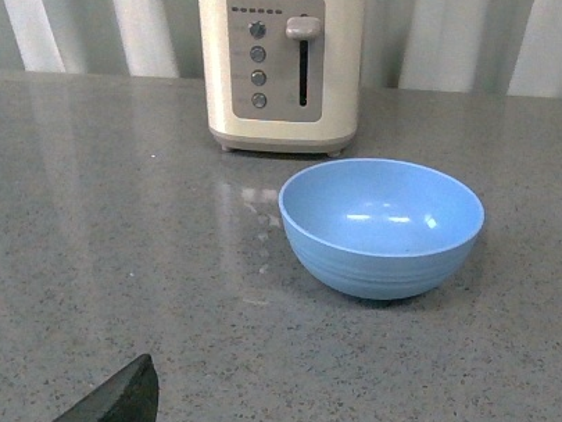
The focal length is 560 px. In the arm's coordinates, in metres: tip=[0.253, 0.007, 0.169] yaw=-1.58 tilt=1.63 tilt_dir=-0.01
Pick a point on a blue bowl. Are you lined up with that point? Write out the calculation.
Blue bowl: at (382, 229)
Spot straight below the gripper: below the image
Gap right in the image ≈ 0.034 m
Gap up in the image ≈ 0.309 m
Image right, in the arm's axes = (cos(yaw), sin(yaw)) = (cos(-1.58), sin(-1.58)) = (-0.009, -1.000)
Image up, in the arm's axes = (-sin(yaw), cos(yaw)) = (1.000, -0.009)
Move = gap right × image right + gap up × image up = 0.034 × (-0.009, -1.000) + 0.309 × (1.000, -0.009) = (0.309, -0.037) m
Target = tip + move = (0.253, 0.007) + (0.309, -0.037) = (0.562, -0.030) m
Length of the move = √(0.309² + (-0.037)²) = 0.311 m
Lined up (within 0.02 m)? 0.311 ≥ 0.02, so no
